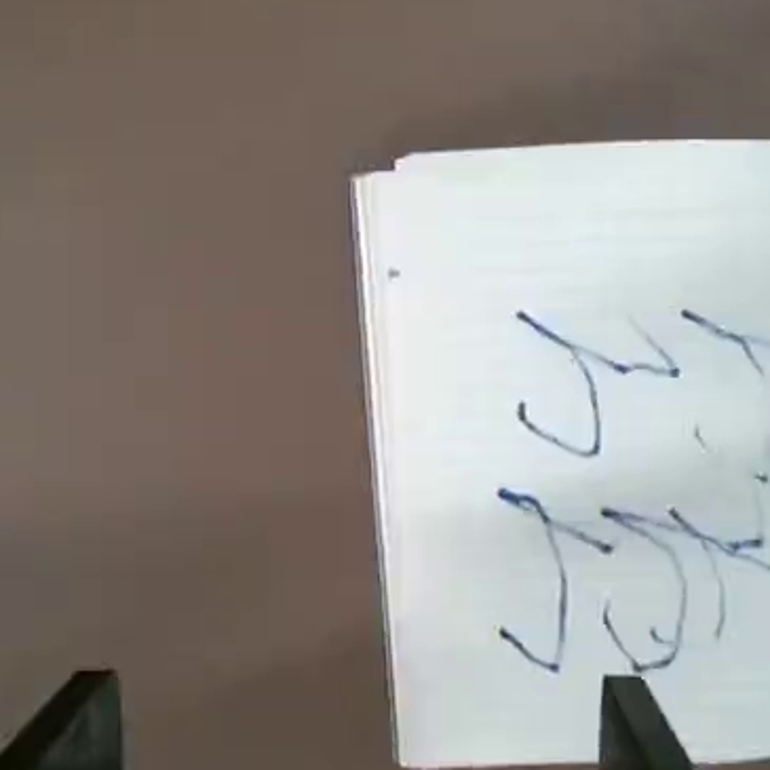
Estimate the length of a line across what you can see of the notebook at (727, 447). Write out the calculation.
Real span ≈ 21.4 cm
Edge pixels: (715, 141), (740, 759)
Apparent span = √((740 − 715)² + (759 − 141)²) = 619 px
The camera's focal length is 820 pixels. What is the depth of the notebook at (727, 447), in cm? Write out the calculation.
Depth = focal length × real span ÷ apparent span = 820 × 21.4 ÷ 619 = 28.3 cm
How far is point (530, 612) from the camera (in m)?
0.285
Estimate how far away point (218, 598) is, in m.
0.291
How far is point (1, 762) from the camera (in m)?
0.109
